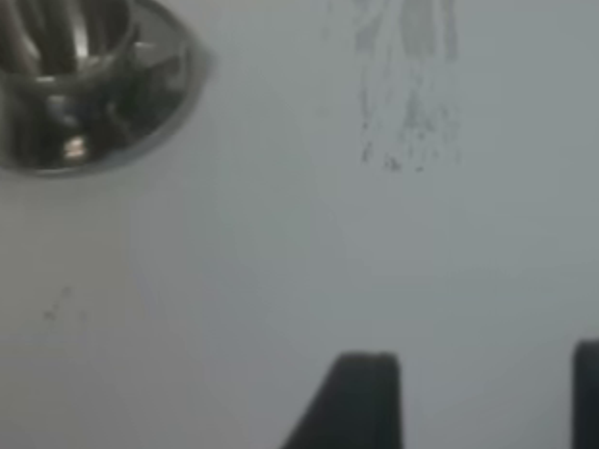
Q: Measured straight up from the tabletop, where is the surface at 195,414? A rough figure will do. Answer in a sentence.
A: Its height is 0 centimeters.
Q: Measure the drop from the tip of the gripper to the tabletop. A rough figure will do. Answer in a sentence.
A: The tips are 24 centimeters up.
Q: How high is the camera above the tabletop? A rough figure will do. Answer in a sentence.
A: It's 35 centimeters up.
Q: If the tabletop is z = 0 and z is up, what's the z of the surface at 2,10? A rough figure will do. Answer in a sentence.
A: Its height is 4 centimeters.
